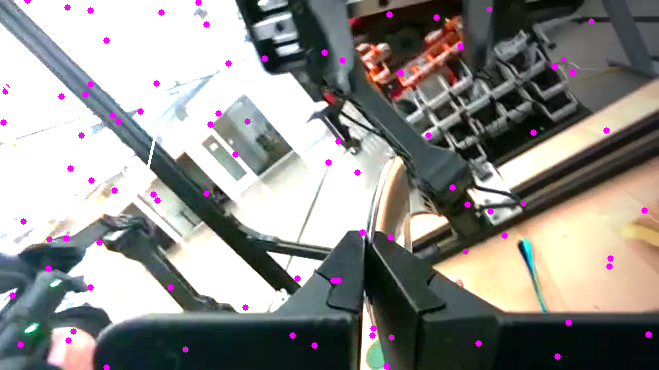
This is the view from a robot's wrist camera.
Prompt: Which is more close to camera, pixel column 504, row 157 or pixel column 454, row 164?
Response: Pixel column 454, row 164.

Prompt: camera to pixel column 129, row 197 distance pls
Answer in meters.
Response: 4.82 m.

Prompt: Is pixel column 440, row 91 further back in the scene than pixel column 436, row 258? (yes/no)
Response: Yes.

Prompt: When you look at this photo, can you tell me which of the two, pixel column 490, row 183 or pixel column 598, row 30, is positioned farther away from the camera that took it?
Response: Pixel column 598, row 30.

